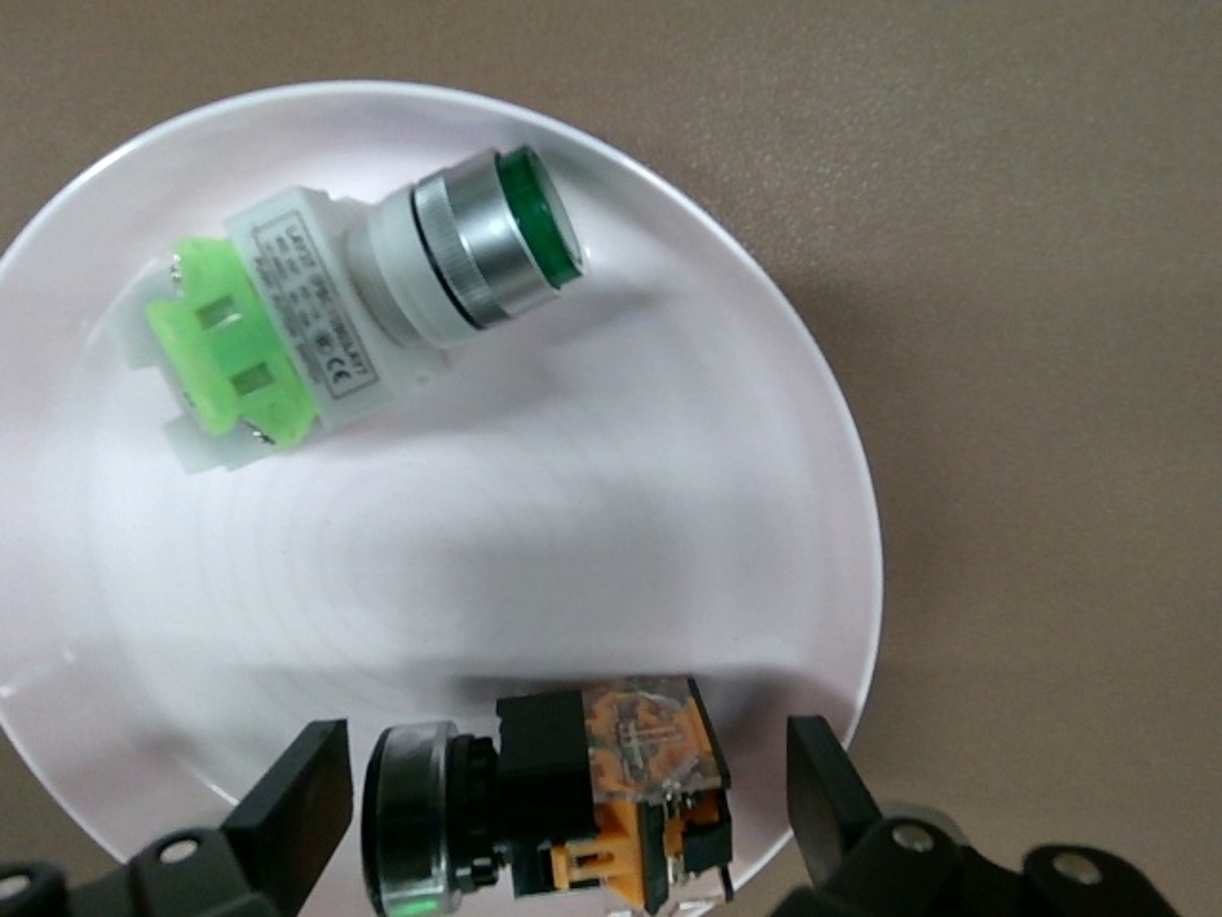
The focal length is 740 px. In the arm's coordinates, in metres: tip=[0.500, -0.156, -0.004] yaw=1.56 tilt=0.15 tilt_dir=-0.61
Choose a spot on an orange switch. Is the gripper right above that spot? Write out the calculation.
Orange switch: at (583, 780)
Spot straight below the gripper: (566, 730)
Error right in the image ≈ 0.007 m
Error up in the image ≈ 0.007 m (measured parallel to the ground, though from here the point appears below the landing spot)
Image right, in the arm's axes = (cos(yaw), sin(yaw)) = (cos(1.56), sin(1.56)) = (0.011, 1.000)
Image up, in the arm's axes = (-sin(yaw), cos(yaw)) = (-1.000, 0.011)
Move = error right · image right + error up · image up = 0.007 · (0.011, 1.000) + 0.007 · (-1.000, 0.011) = (-0.007, 0.007) m
New position = tip + move = (0.500, -0.156) + (-0.007, 0.007) = (0.493, -0.149) m
Distance to move = √((-0.007)² + 0.007²) = 0.010 m
Lined up (within 0.02 m)? 0.010 < 0.02, so yes
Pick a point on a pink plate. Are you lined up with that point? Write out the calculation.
Pink plate: at (573, 554)
Spot straight below the gripper: (566, 730)
Error right in the image ≈ 0.003 m
Error up in the image ≈ 0.040 m
Image right, in the arm's axes = (cos(yaw), sin(yaw)) = (cos(1.56), sin(1.56)) = (0.011, 1.000)
Image up, in the arm's axes = (-sin(yaw), cos(yaw)) = (-1.000, 0.011)
Move = error right · image right + error up · image up = 0.003 · (0.011, 1.000) + 0.040 · (-1.000, 0.011) = (-0.040, 0.003) m
New position = tip + move = (0.500, -0.156) + (-0.040, 0.003) = (0.460, -0.153) m
Distance to move = √((-0.040)² + 0.003²) = 0.040 m
Lined up (within 0.02 m)? 0.040 ≥ 0.02, so no
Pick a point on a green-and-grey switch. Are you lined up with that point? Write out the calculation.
Green-and-grey switch: at (365, 306)
Spot straight below the gripper: (566, 730)
Error right in the image ≈ -0.027 m
Error up in the image ≈ 0.094 m
Image right, in the arm's axes = (cos(yaw), sin(yaw)) = (cos(1.56), sin(1.56)) = (0.011, 1.000)
Image up, in the arm's axes = (-sin(yaw), cos(yaw)) = (-1.000, 0.011)
Move = error right · image right + error up · image up = -0.027 · (0.011, 1.000) + 0.094 · (-1.000, 0.011) = (-0.094, -0.026) m
New position = tip + move = (0.500, -0.156) + (-0.094, -0.026) = (0.406, -0.182) m
Distance to move = √((-0.094)² + (-0.026)²) = 0.098 m
Lined up (within 0.02 m)? 0.098 ≥ 0.02, so no
